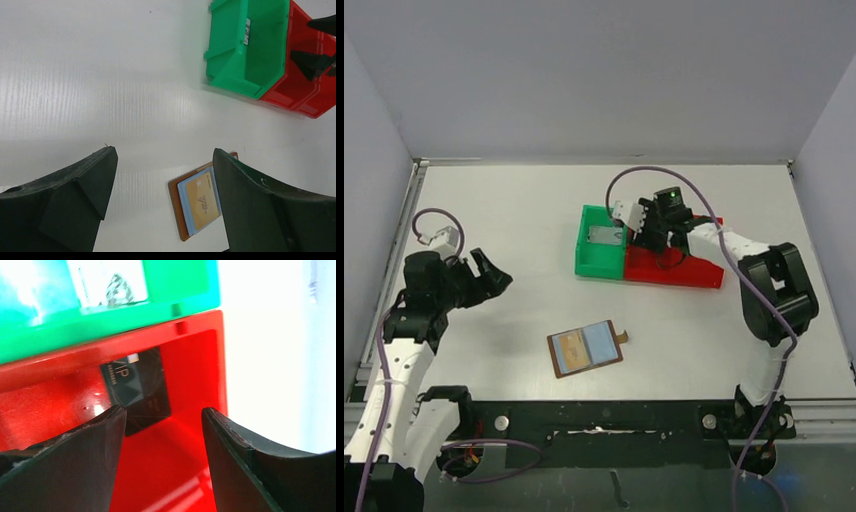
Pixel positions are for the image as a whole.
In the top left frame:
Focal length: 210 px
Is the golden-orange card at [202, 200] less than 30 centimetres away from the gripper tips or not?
yes
